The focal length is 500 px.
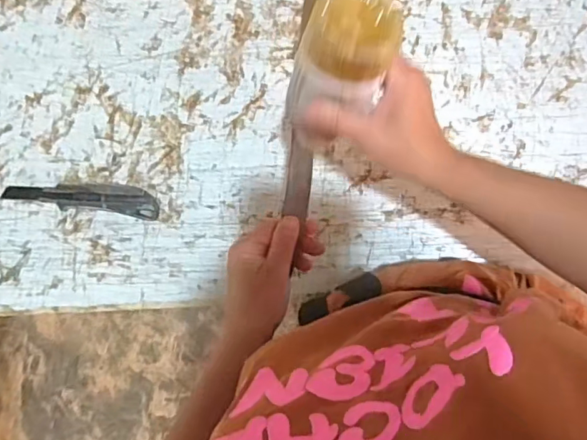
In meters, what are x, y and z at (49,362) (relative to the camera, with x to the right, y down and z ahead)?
(-0.599, 0.348, 1.379)

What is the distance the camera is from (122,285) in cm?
60.1

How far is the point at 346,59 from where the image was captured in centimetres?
28.6

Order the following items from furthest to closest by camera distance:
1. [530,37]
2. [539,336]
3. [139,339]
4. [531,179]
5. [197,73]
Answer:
[139,339] → [197,73] → [530,37] → [531,179] → [539,336]

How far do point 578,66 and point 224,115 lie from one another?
413 mm

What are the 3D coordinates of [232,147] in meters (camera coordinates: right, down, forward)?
(-0.068, -0.087, 0.585)

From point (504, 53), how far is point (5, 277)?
2.052ft

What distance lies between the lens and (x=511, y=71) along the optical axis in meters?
0.531

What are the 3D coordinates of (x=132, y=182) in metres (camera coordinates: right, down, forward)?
(-0.182, -0.046, 0.601)

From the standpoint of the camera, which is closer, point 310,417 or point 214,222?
point 310,417

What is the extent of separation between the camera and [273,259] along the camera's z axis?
0.424 meters

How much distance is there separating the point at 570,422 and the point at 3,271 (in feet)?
1.984

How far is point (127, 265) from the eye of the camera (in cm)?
60.0

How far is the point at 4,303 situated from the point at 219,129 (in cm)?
31.0

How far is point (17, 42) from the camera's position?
0.628 meters

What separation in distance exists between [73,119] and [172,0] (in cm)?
18.4

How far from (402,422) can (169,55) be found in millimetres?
501

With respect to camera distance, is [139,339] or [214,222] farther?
[139,339]

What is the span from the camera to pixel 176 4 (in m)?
0.603

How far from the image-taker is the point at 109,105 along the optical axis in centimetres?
61.0

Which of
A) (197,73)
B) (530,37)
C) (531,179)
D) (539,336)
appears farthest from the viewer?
(197,73)

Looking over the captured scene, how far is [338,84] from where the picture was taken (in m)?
0.329

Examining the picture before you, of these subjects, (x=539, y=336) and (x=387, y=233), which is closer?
(x=539, y=336)
